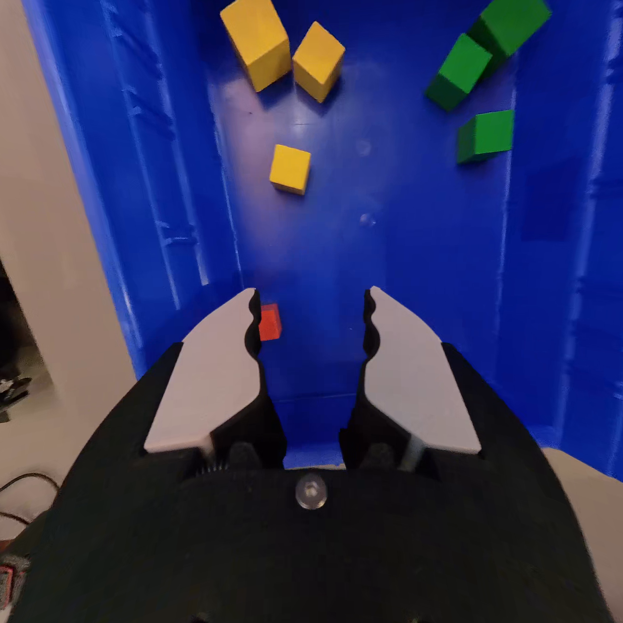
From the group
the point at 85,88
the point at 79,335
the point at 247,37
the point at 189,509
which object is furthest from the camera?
the point at 79,335

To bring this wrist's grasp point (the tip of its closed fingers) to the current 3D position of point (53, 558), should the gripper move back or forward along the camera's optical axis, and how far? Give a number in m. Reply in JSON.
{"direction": "back", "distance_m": 0.099}

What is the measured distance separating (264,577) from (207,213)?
154 mm

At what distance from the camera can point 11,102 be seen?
0.162m

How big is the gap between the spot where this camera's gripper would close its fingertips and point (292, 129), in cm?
10.6

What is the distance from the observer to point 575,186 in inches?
5.20

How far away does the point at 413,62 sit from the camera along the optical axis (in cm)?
15.4

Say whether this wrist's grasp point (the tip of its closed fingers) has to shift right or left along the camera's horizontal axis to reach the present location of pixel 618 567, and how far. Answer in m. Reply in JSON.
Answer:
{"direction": "right", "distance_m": 0.301}

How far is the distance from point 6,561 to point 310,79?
49.1cm

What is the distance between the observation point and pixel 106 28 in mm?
86

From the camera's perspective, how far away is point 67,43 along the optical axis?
73 mm

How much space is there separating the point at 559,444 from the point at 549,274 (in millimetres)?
102

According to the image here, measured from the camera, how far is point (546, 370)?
159mm

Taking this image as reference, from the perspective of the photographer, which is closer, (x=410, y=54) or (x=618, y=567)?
(x=410, y=54)

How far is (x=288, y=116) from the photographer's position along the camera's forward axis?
16.1 cm

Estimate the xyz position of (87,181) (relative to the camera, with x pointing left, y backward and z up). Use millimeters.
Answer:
(67, -78, 39)

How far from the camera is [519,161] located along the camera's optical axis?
16.0 centimetres

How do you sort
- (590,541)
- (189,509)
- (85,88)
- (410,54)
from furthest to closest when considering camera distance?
(590,541), (410,54), (85,88), (189,509)

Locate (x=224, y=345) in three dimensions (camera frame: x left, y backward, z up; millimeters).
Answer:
(29, -89, -11)

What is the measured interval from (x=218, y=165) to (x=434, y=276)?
0.532ft

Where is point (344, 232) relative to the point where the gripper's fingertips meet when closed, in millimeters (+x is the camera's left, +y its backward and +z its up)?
(-22, -36, 43)

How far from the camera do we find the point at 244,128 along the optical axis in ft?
0.534

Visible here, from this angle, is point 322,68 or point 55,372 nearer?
point 322,68

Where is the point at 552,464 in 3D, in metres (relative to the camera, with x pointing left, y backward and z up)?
(-0.210, -0.227, -0.133)

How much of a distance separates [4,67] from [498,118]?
0.290 meters

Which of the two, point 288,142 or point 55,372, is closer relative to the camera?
point 288,142

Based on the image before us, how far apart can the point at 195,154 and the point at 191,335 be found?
4.25 inches
